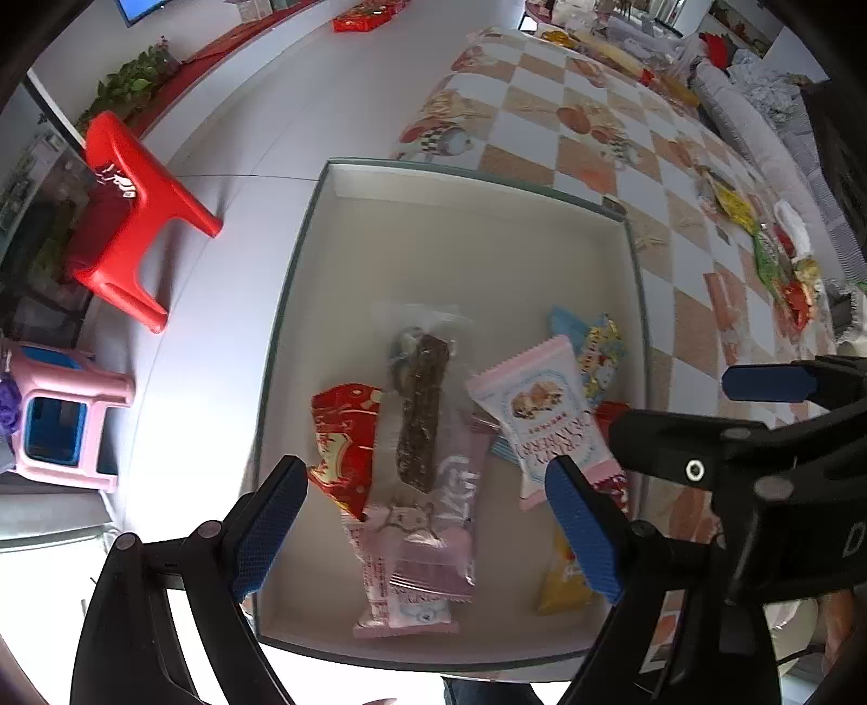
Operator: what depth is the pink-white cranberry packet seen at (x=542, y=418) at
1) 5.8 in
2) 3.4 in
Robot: 1) 5.8 in
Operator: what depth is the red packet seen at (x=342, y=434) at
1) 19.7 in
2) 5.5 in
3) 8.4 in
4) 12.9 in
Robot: 2) 5.5 in
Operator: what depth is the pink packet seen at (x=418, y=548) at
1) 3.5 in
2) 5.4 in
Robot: 2) 5.4 in
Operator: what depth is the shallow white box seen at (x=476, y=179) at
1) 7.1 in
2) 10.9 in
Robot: 1) 7.1 in
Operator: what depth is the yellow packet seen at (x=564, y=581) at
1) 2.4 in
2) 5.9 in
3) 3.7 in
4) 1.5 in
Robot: 2) 5.9 in
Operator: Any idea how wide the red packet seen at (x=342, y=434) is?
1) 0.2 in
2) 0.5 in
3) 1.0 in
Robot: 3) 1.0 in
